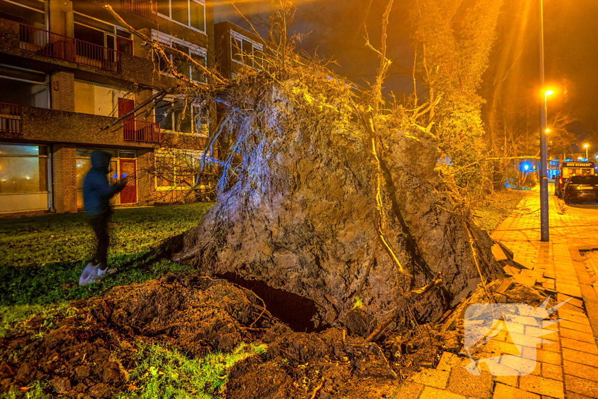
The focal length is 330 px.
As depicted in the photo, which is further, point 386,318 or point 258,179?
point 258,179

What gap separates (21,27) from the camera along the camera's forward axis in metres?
14.6

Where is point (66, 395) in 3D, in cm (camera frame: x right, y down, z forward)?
(-167, 141, 239)

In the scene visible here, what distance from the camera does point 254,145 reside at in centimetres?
514

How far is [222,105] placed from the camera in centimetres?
584

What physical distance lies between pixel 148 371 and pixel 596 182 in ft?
86.7

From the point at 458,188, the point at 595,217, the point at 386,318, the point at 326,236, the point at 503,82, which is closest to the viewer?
the point at 386,318

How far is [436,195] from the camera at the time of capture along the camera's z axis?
4613 millimetres

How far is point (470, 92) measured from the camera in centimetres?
1247

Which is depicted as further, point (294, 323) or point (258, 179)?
point (258, 179)

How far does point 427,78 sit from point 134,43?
16.0m

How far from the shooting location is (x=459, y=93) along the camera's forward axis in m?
11.6

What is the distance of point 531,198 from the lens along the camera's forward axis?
21.6m

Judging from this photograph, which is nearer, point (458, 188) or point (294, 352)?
point (294, 352)

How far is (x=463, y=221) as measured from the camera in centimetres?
467

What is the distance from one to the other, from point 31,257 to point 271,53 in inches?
233

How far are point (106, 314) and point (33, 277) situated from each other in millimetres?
2487

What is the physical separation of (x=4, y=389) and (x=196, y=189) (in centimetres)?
371

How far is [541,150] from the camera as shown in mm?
9062

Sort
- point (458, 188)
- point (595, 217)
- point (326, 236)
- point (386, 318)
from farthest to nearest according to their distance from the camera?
1. point (595, 217)
2. point (458, 188)
3. point (326, 236)
4. point (386, 318)

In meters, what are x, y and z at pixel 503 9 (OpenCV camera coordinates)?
(10.22, -9.51, 16.66)

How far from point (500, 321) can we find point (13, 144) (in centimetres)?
1895

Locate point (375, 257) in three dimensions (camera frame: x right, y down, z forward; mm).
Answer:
(951, 716, 4117)
